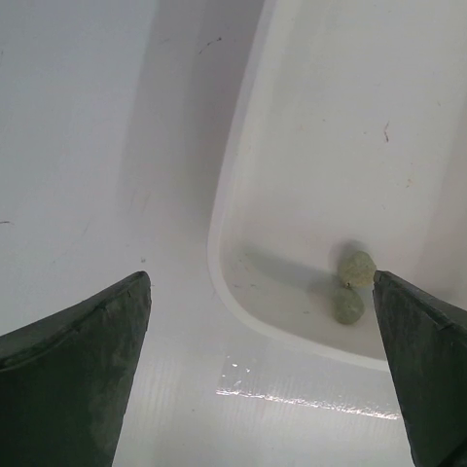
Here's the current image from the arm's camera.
side offset from the fingertips to the white tray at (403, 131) (centimeters; use signs: + is right):
12.8
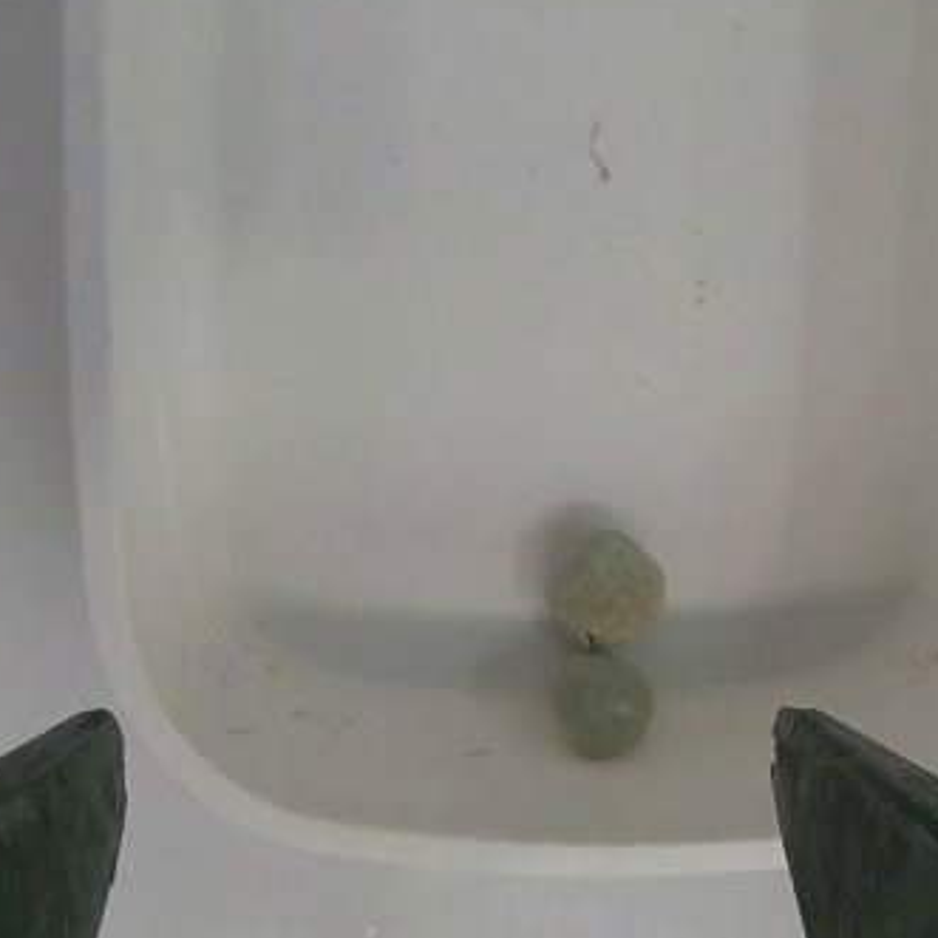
side offset from the fingertips to the white tray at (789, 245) (centimeters; use signs: + is right):
10.2
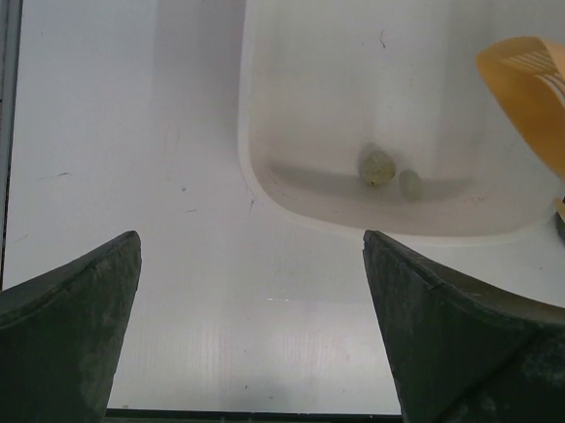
side offset from the fingertips to the white tray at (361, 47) (centimeters; positive means right):
10.6
